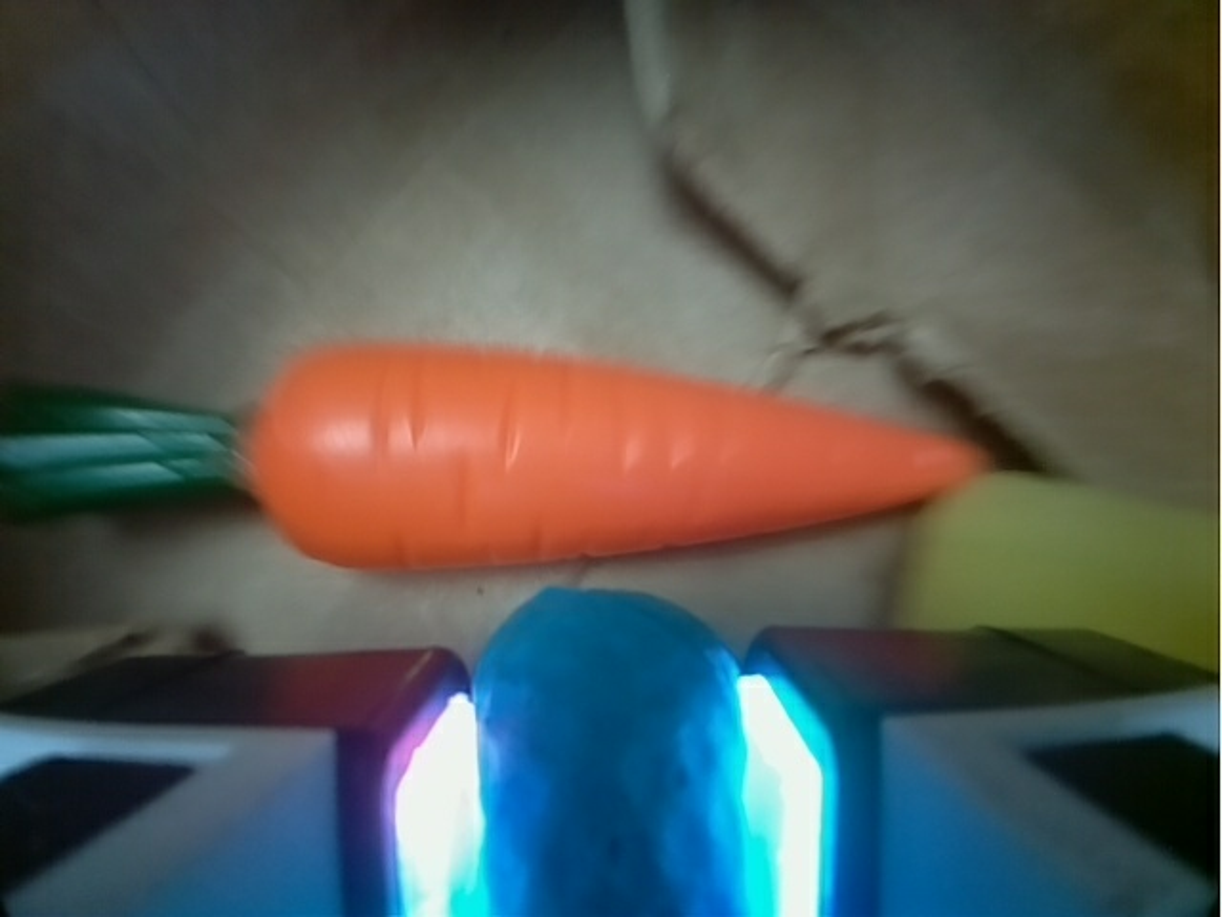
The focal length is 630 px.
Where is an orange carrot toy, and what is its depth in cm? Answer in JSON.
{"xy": [409, 457], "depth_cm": 8.1}
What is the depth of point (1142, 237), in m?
0.107
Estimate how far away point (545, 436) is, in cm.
8.2
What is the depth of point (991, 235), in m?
0.110
